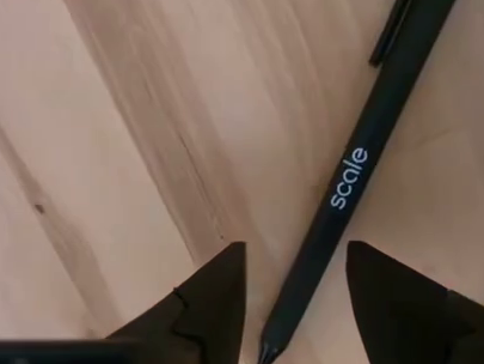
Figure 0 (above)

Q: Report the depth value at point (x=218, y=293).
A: Roughly 2.9in from the viewpoint.
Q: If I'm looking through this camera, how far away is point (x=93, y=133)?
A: It's roughly 5.5in from the lens.
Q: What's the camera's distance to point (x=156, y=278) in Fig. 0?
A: Roughly 5.7in from the viewpoint.
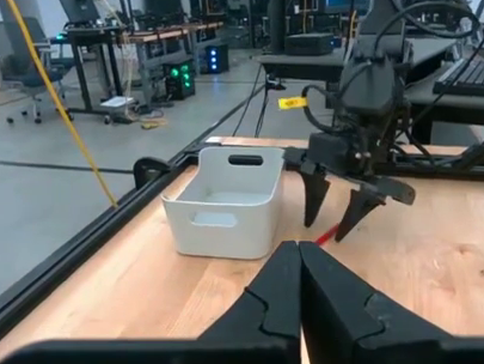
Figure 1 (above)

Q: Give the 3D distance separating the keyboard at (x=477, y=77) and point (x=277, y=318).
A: 44.6in or so.
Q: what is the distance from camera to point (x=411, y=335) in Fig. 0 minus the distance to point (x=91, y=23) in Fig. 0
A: Something like -2.5in.
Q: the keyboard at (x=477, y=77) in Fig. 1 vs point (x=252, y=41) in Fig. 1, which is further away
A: Point (x=252, y=41) in Fig. 1.
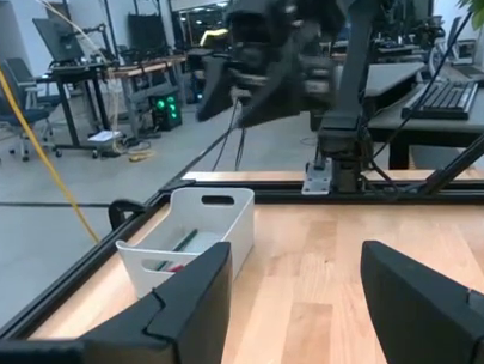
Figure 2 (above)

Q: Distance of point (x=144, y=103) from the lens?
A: 204.1in, roughly.
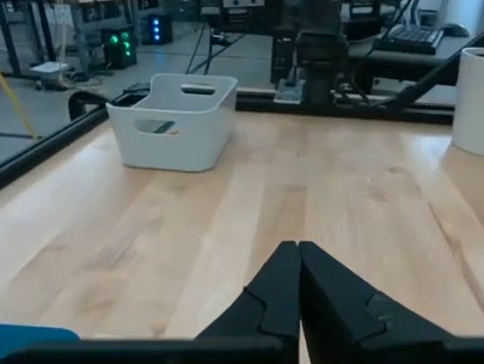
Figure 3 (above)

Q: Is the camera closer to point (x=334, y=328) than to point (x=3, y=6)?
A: Yes
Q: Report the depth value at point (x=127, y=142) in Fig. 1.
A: About 144.2in from the camera.
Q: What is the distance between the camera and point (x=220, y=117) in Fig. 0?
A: It's roughly 5.1in from the lens.
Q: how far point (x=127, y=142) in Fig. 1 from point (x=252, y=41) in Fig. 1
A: They're about 107.9in apart.
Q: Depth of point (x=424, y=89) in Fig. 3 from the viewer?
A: Estimated at 26.7in.
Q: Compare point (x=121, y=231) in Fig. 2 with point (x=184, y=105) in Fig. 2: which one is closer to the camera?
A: point (x=121, y=231) in Fig. 2
